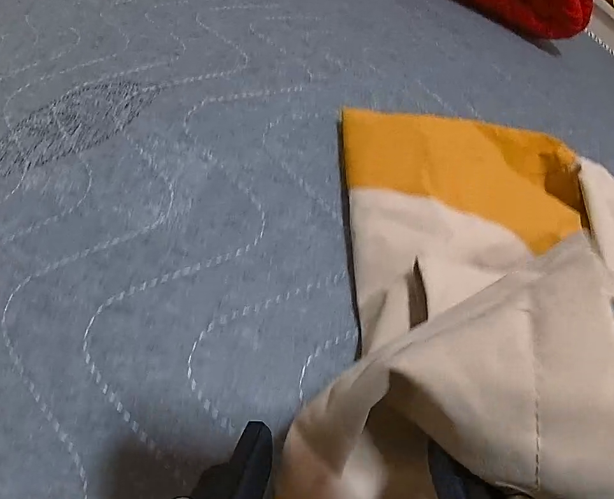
- camera depth of the spot at pixel (212, 65): 26.6 cm.
- the spot at pixel (123, 436) vs the spot at pixel (201, 13) farther: The spot at pixel (201, 13).
- closer to camera (the spot at pixel (511, 16) vs the spot at pixel (345, 39)): The spot at pixel (345, 39).
